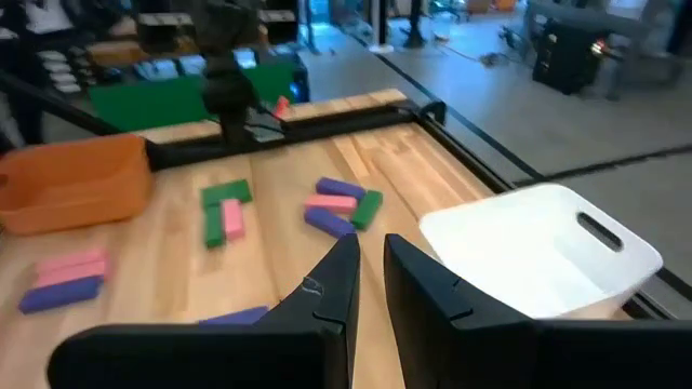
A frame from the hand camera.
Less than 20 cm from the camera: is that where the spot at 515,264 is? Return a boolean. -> False
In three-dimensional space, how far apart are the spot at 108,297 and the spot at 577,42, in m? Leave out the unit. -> 3.491
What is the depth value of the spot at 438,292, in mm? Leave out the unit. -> 69
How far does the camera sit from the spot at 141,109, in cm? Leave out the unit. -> 147.5
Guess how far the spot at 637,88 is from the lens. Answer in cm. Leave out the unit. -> 294.1
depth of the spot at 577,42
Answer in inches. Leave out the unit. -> 110.4
